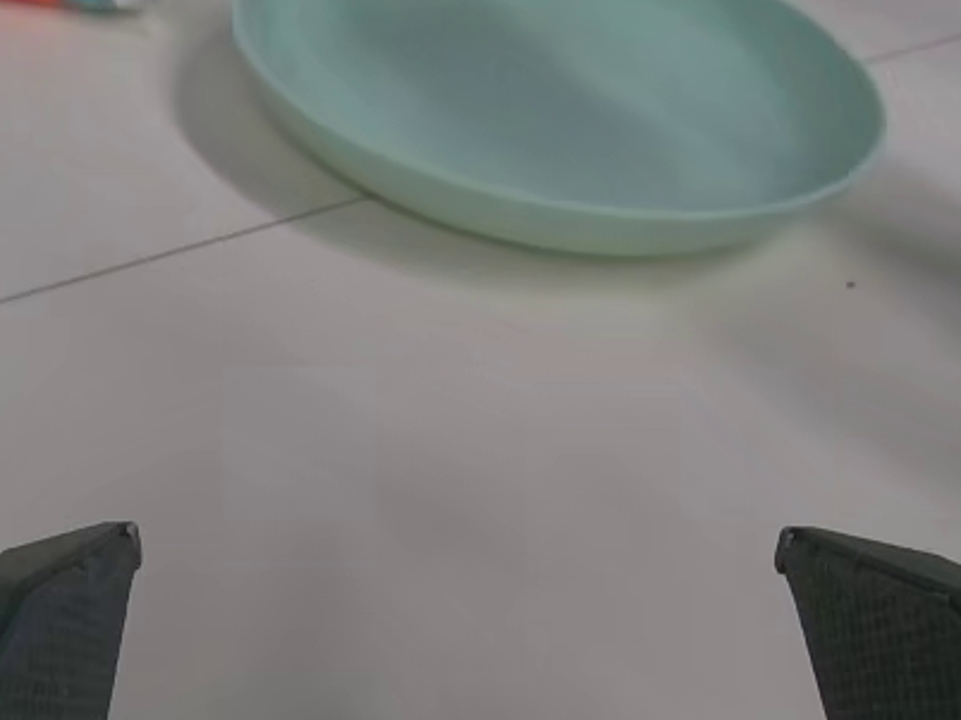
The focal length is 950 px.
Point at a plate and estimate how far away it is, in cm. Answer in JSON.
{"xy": [558, 77], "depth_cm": 30.7}
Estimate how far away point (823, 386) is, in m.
0.223
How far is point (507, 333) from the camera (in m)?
0.223
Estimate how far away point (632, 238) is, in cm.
23.1
